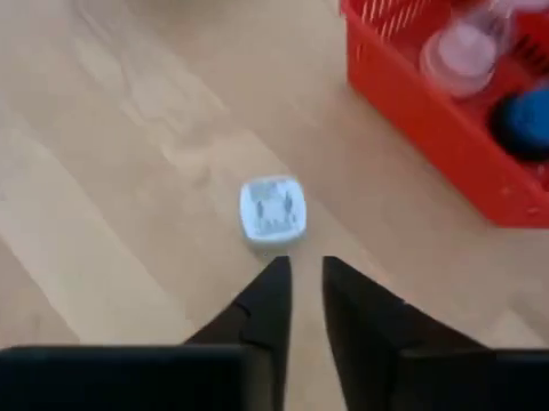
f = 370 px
So is the point at column 526, row 176 further from the camera than 310mm, would you say? Answer yes or no. no
how far is it the point at column 547, row 268 to the point at column 283, row 172
In millimetres, please. Leave out the unit. 151
Is the point at column 530, row 65 out past 400mm from the camera? Answer yes or no. no
What's the distance to the point at column 108, row 247 from the camera position (millimetres)? Leave out the unit. 194
I want to know how far the point at column 547, row 268 is from the camera. In millimetres, please. Leave out the unit. 199
Now find how far the point at column 526, row 176 is from the point at column 530, row 65. In millimetres, please. Leave out the unit. 116
I want to know how far the point at column 546, row 79 is from the camera. In millimetres, please. Leave out the unit. 224
Is it more than 140mm from the camera to the point at column 283, row 172? Answer yes or no. yes
